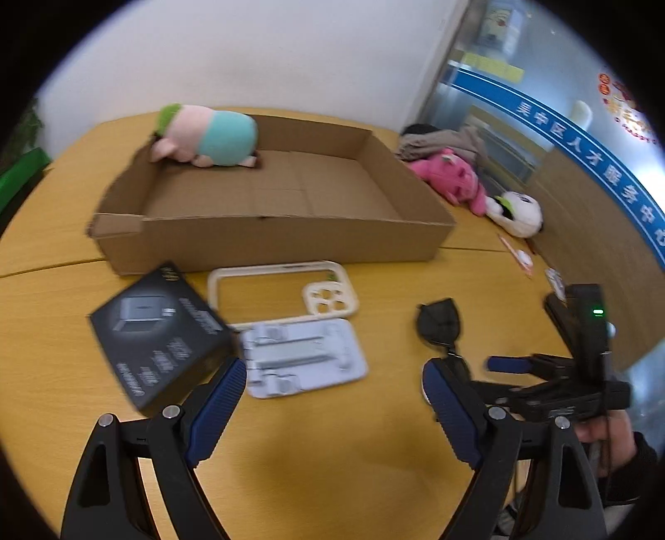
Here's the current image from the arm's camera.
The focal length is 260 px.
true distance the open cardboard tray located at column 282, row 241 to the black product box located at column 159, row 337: 14.8 cm
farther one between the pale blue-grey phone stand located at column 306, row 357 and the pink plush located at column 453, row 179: the pink plush
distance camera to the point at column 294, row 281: 28.2 cm
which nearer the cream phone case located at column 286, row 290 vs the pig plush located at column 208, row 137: the cream phone case
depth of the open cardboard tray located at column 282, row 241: 25.0 cm
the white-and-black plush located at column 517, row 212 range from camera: 53.9 cm
